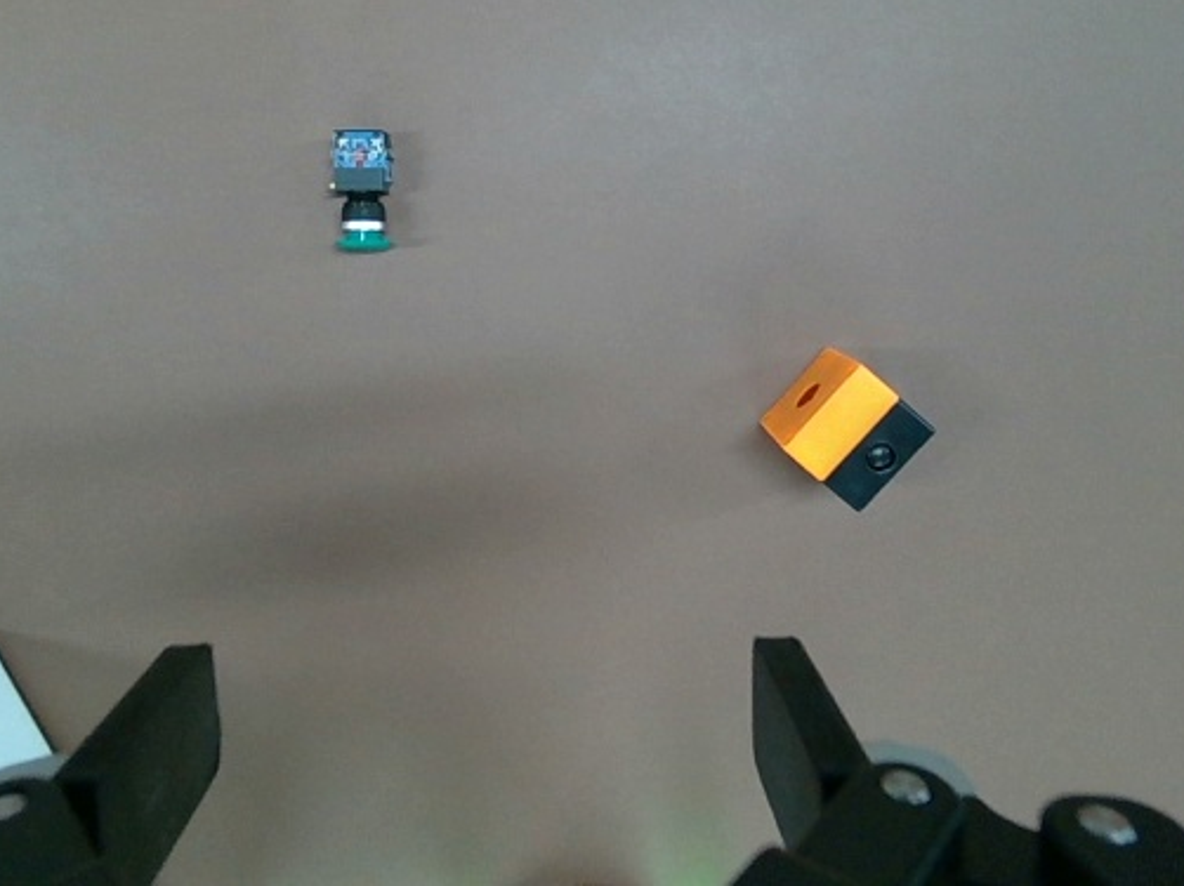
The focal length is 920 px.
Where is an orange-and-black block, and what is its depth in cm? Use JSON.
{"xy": [847, 427], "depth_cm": 55.9}
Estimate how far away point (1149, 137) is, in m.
0.605
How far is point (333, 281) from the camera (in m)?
0.631
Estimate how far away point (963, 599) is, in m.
0.652
